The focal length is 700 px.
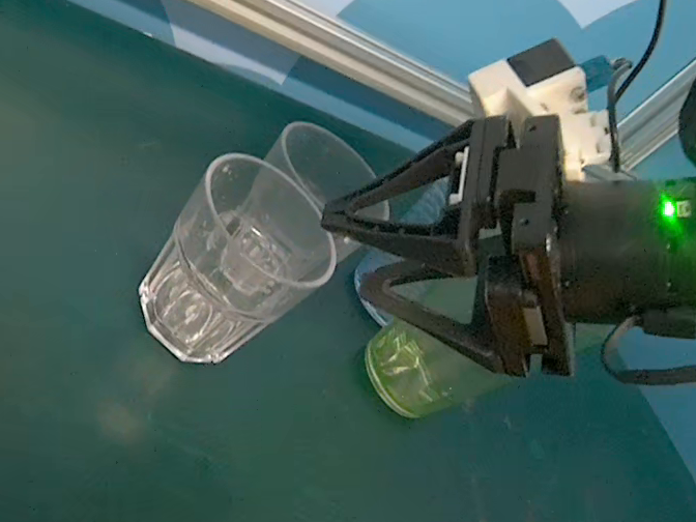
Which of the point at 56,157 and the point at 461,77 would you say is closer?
the point at 56,157

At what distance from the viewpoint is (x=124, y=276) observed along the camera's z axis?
385 mm

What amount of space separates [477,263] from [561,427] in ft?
1.242

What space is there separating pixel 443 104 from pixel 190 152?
0.295m

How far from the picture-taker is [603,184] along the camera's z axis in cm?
30.1

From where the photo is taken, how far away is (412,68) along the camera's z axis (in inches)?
25.65

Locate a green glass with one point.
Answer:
[415,372]

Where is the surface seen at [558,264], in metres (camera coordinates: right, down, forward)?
(0.074, 0.001, 0.287)

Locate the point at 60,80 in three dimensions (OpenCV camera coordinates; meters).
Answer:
(-0.196, -0.113, 0.437)

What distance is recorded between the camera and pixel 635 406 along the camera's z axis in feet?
2.448

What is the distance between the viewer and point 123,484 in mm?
316

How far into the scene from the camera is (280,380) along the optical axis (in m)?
0.428

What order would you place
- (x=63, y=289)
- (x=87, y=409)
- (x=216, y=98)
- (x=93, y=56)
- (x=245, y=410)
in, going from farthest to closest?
(x=216, y=98), (x=93, y=56), (x=245, y=410), (x=63, y=289), (x=87, y=409)

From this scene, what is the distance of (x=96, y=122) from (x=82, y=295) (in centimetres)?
13.6

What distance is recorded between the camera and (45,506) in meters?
0.283

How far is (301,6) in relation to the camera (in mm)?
567

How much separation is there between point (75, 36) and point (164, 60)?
0.079m

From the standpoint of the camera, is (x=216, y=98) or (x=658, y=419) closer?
(x=216, y=98)
